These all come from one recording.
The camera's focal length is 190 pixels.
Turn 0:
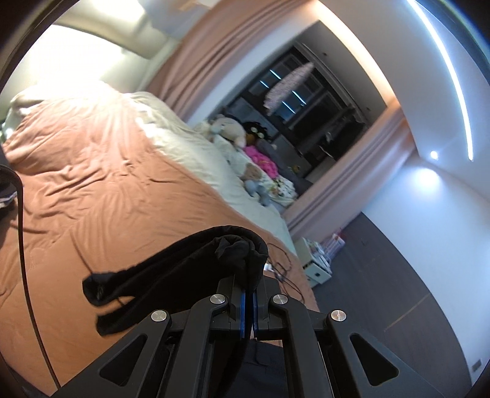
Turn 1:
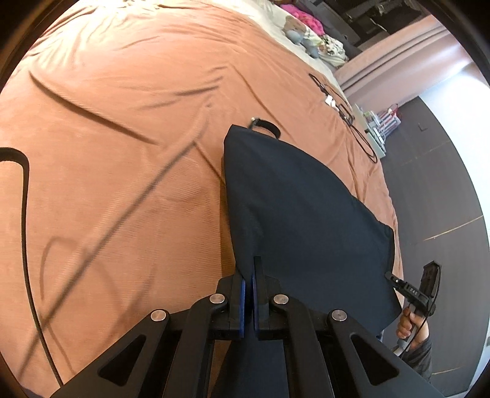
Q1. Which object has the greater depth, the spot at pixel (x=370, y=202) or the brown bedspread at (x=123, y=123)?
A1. The spot at pixel (x=370, y=202) is farther.

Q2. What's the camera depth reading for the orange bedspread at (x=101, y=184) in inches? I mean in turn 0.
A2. It's roughly 19.3 inches from the lens.

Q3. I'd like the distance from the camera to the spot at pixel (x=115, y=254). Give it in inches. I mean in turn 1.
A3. 4.5 inches.

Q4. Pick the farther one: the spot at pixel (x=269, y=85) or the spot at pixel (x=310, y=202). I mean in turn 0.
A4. the spot at pixel (x=269, y=85)

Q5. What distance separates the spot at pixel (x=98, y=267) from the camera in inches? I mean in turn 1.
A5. Estimated at 4.0 inches.

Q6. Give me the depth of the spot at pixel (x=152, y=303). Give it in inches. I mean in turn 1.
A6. Close to 4.6 inches.

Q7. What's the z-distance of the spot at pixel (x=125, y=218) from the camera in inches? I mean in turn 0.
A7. It's roughly 19.8 inches from the lens.

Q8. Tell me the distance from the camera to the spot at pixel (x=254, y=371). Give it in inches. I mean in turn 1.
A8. Around 4.2 inches.

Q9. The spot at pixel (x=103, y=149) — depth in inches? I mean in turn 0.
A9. Depth: 21.8 inches.

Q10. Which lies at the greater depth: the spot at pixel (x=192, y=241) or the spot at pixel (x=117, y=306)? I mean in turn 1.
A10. The spot at pixel (x=192, y=241), by depth.

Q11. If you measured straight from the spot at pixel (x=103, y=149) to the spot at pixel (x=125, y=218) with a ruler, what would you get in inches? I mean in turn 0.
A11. Looks like 12.7 inches.

